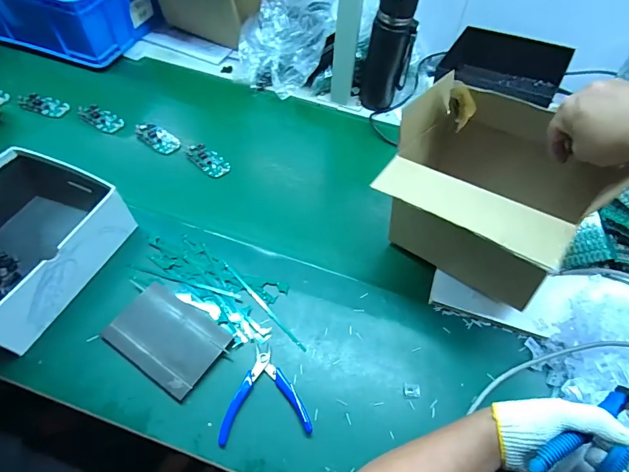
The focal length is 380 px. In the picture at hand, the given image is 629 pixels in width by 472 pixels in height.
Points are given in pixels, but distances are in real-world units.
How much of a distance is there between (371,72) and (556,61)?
0.39 m

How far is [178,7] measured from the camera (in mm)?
928

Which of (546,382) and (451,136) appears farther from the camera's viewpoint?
(451,136)

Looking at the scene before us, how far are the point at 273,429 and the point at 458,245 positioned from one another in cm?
34.8

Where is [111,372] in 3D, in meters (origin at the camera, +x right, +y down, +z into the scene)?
(-0.259, 0.178, 0.487)

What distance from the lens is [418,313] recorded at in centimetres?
55.2

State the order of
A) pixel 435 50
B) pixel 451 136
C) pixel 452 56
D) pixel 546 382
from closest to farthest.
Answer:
pixel 546 382 → pixel 451 136 → pixel 452 56 → pixel 435 50

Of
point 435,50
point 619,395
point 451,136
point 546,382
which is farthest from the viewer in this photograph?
point 435,50

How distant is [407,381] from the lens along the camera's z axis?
0.49m

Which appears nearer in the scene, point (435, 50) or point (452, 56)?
point (452, 56)

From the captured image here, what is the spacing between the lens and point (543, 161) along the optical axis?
49.9 cm

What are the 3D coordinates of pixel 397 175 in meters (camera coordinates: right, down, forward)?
(0.104, -0.072, 0.474)

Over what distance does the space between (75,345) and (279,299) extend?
0.27 m

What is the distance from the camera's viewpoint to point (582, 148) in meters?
0.41

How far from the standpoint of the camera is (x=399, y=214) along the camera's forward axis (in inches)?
22.61

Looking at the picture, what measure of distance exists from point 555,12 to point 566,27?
0.04 metres

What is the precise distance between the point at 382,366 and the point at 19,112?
0.83m

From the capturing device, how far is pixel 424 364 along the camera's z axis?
0.51 meters

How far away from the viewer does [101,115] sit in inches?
31.08

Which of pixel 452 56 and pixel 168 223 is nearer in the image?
pixel 168 223

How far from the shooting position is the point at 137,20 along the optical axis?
939 mm

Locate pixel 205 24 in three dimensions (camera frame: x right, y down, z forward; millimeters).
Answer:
(-246, -475, 926)

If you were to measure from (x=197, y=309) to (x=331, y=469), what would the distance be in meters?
0.27
